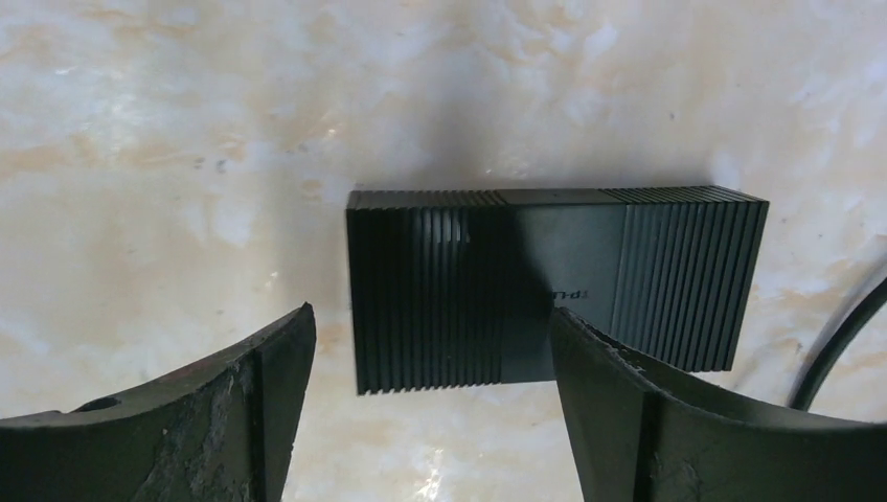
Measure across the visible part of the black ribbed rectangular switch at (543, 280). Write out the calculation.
Physical size ≈ 13.8 cm
Edge pixels: (350, 293), (753, 267)
Apparent size = √((753 - 350)² + (293 - 267)²) = 404 px
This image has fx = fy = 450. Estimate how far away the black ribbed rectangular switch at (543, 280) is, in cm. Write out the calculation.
Depth = focal length × physical size / apparent size = 450 × 13.8 / 404 = 15.4 cm
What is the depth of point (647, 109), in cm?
16.3
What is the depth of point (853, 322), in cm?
19.5
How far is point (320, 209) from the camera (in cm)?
16.0
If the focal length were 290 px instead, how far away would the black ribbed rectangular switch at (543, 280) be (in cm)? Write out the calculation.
Depth = focal length × physical size / apparent size = 290 × 13.8 / 404 = 9.9 cm
